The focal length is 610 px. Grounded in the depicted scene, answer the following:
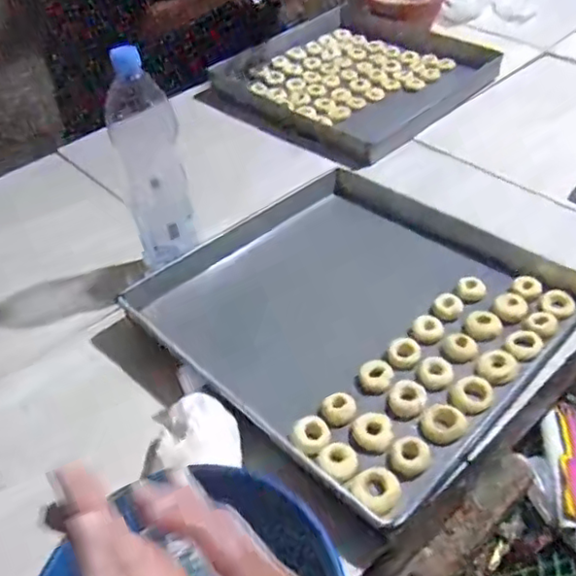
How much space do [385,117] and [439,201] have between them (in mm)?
212

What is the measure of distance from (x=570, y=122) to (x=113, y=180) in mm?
1227

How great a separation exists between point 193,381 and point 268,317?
0.32m

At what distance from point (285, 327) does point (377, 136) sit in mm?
425

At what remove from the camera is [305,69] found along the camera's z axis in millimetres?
1387

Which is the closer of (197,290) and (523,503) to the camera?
(523,503)

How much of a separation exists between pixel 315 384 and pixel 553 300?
1.370 ft

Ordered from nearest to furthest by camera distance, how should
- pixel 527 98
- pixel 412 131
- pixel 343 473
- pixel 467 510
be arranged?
pixel 343 473
pixel 467 510
pixel 412 131
pixel 527 98

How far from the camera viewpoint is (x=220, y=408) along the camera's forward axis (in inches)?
26.48

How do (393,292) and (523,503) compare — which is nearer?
(523,503)

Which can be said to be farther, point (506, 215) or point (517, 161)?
point (517, 161)

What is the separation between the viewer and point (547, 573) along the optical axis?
73.8 centimetres

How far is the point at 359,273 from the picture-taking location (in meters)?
1.04

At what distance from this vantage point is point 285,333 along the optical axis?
1036 mm

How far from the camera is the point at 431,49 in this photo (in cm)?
144.3

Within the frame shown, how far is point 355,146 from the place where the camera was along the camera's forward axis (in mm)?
1166

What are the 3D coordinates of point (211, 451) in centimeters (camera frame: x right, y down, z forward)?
(-8.1, 17.2, 64.3)

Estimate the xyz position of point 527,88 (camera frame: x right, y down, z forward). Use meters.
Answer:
(0.626, -0.520, 1.570)

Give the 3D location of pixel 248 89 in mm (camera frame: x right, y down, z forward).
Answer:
(-87, -431, 1317)

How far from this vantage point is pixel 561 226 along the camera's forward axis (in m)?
1.07

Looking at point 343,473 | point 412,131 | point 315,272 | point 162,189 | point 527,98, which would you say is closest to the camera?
point 343,473

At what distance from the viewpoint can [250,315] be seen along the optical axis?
3.326ft

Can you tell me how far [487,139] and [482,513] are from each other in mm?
1294
